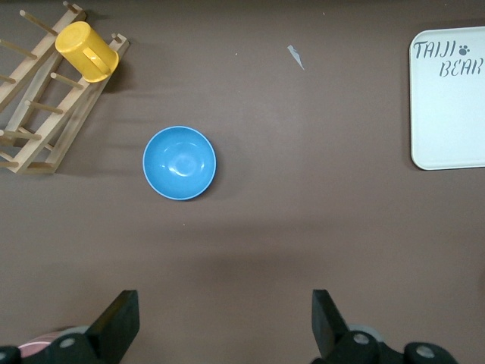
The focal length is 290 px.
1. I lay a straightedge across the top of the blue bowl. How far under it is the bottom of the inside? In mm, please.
About 33 mm.
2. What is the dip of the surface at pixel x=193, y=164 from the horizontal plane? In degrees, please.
About 6°.
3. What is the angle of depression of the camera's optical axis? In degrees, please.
About 86°.
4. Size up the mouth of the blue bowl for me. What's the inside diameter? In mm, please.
About 125 mm.
